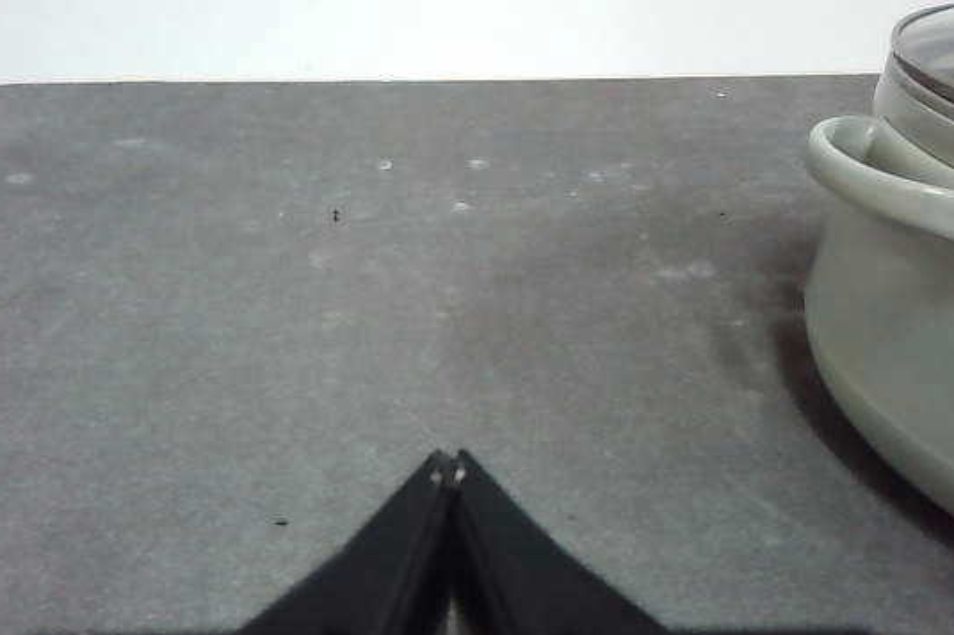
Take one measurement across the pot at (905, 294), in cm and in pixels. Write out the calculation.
True size ≈ 17.4 cm
Opposite edges: (905, 20), (905, 475)
Apparent size = 475 − 20 = 455 px
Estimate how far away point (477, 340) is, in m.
0.380
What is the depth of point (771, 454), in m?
0.314
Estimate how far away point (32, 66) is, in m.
0.720
